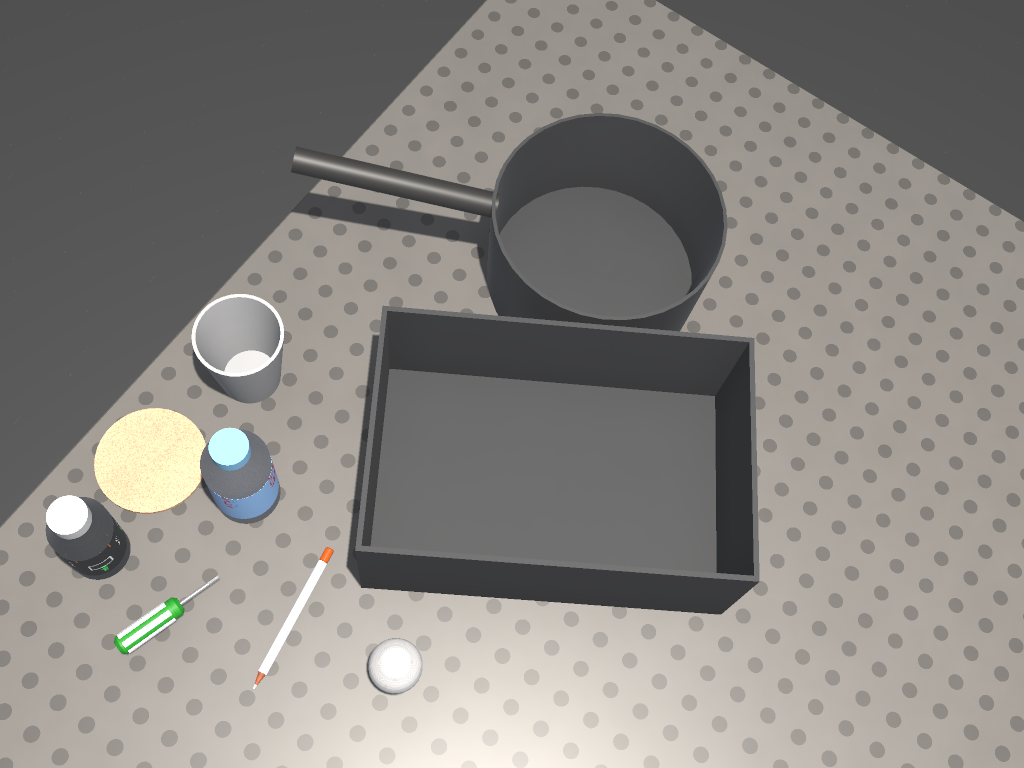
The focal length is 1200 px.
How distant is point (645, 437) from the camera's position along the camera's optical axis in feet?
3.460

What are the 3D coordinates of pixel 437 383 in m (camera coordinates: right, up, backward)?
(-0.066, 0.000, -1.059)

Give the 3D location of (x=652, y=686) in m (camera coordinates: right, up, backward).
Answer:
(0.114, -0.246, -0.975)

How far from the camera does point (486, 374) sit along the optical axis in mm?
1060

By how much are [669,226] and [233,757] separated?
23.90 inches

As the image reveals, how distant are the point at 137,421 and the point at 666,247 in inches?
19.78

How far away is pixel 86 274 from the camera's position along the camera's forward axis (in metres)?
1.992

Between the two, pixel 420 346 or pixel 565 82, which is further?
pixel 565 82

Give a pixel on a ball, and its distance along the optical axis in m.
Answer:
(395, 665), 0.924 m

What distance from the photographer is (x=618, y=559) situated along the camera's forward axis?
3.316 feet

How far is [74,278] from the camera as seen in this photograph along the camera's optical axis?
6.521 feet

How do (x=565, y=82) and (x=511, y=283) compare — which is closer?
(x=511, y=283)

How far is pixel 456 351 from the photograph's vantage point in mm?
1018

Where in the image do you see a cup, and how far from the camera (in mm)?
(241, 345), 1045 mm

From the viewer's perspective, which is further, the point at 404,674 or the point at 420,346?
the point at 420,346

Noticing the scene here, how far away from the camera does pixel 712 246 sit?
104.7 cm

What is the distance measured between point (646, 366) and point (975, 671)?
1.225 ft

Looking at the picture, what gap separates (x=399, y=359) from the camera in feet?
3.413

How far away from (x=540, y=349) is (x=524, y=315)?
1.62 inches
